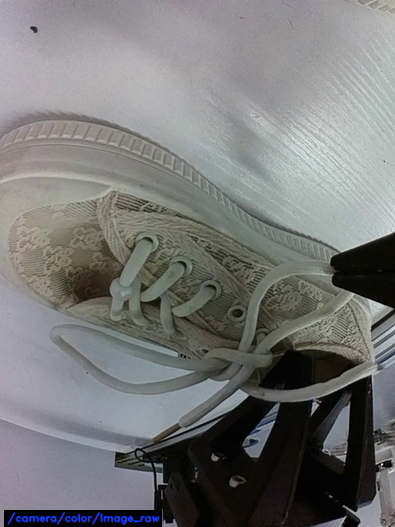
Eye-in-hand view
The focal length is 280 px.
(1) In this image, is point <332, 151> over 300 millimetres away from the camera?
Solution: Nope.
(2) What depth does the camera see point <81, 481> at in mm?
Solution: 462 millimetres from the camera.
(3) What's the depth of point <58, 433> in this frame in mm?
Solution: The camera is 463 millimetres from point <58, 433>.
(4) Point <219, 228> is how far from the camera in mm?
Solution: I'd say 110 millimetres.
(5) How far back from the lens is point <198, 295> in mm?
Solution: Roughly 112 millimetres from the viewpoint.
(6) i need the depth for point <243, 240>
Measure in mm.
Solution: Its depth is about 114 millimetres.
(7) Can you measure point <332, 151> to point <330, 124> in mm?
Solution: That's roughly 16 millimetres.
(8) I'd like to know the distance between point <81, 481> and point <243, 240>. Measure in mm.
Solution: Close to 649 millimetres.
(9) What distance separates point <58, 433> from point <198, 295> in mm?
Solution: Somewhere around 555 millimetres.
